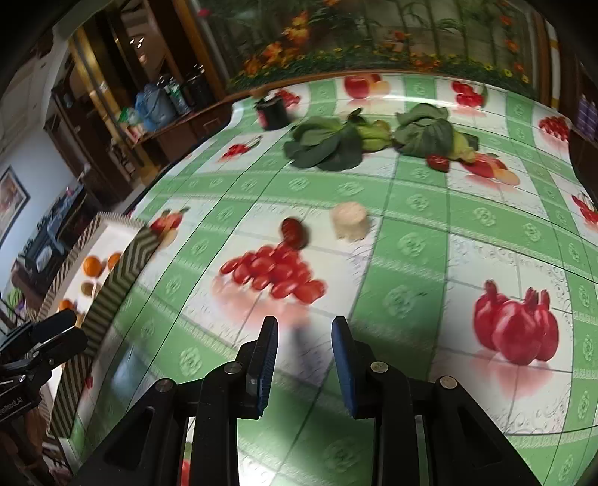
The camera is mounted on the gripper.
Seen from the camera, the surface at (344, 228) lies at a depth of 17.0 cm.
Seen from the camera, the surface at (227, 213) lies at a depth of 24.6 cm.
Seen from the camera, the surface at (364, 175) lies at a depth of 22.6 cm.
